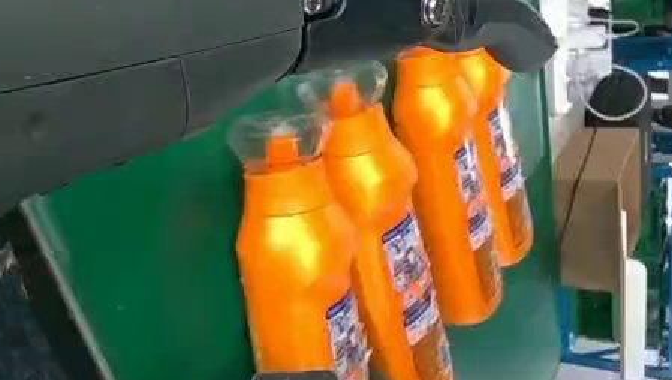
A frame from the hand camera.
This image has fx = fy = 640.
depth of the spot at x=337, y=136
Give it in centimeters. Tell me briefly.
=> Roughly 42.8 centimetres from the viewpoint.
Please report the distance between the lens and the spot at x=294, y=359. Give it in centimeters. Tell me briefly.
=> Roughly 36.3 centimetres.
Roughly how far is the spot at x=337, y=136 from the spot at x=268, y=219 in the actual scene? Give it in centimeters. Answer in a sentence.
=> It comes to 9.8 centimetres.
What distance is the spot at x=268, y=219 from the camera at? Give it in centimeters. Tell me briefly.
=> 35.4 centimetres from the camera.
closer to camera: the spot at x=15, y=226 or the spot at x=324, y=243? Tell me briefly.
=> Looks like the spot at x=15, y=226.
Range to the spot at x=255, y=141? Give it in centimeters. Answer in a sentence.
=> The camera is 34.8 centimetres from the spot at x=255, y=141.
